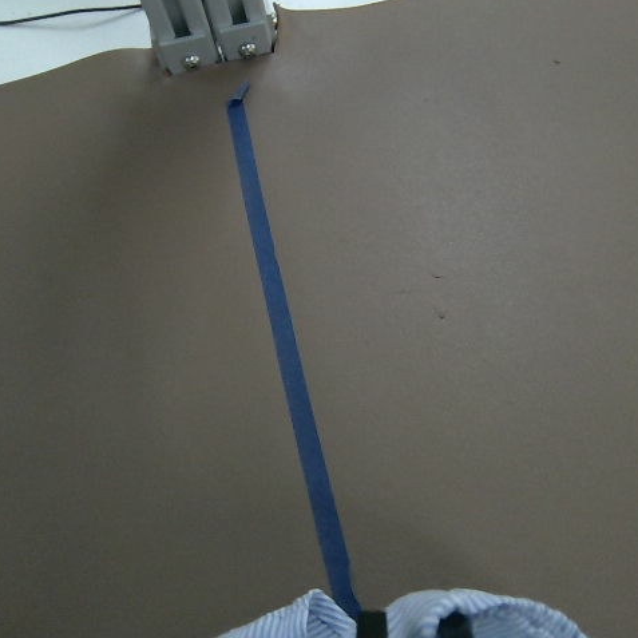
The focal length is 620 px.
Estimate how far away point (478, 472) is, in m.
0.262
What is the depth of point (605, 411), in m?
0.270
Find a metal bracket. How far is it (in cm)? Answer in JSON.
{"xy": [198, 30], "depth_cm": 33.5}
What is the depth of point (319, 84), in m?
0.356
